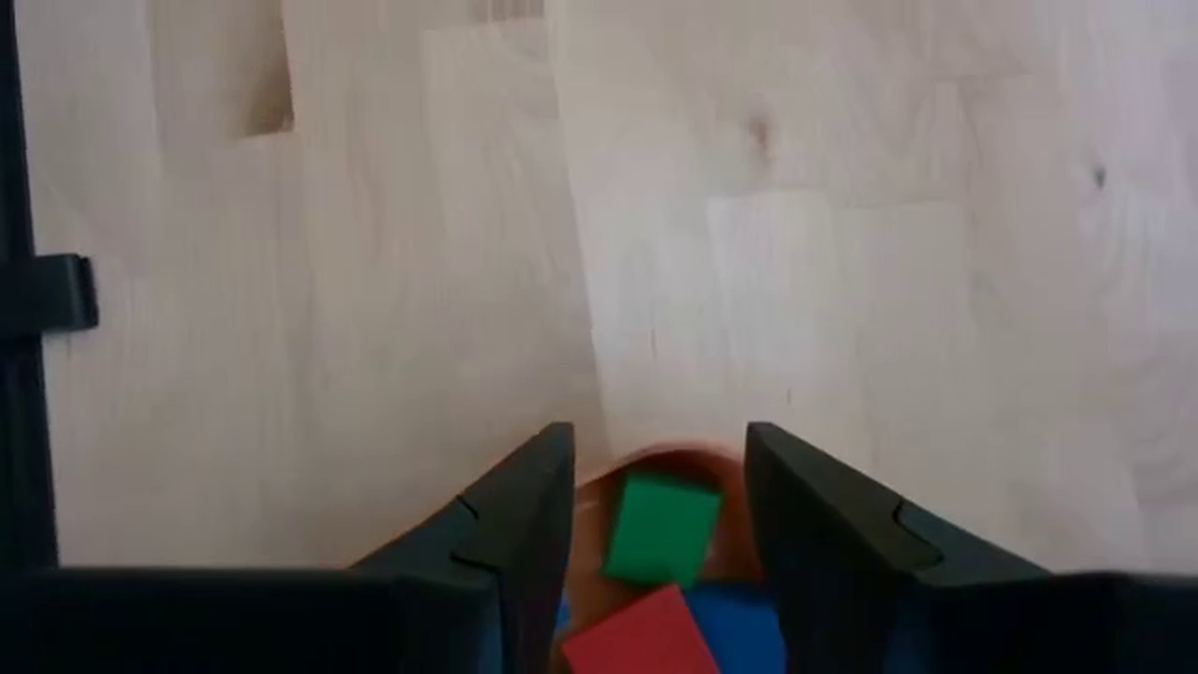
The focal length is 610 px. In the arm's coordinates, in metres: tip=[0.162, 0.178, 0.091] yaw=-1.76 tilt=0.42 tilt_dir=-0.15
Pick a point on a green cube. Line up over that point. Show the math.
Green cube: pixel (661, 528)
Spot straight below the gripper: (639, 410)
Error right in the image ≈ 0.006 m
Error up in the image ≈ -0.036 m
Image right, in the arm's axes = (cos(yaw), sin(yaw)) = (cos(-1.76), sin(-1.76)) = (-0.188, -0.982)
Image up, in the arm's axes = (-sin(yaw), cos(yaw)) = (0.982, -0.188)
Move = error right × image right + error up × image up = 0.006 × (-0.188, -0.982) + (-0.036) × (0.982, -0.188) = (-0.036, 0.001) m
Target = tip + move = (0.162, 0.178) + (-0.036, 0.001) = (0.126, 0.179) m
Distance to move = √((-0.036)² + 0.001²) = 0.036 m
Lined up before moving (within 0.02 m)? 0.036 ≥ 0.02, so no
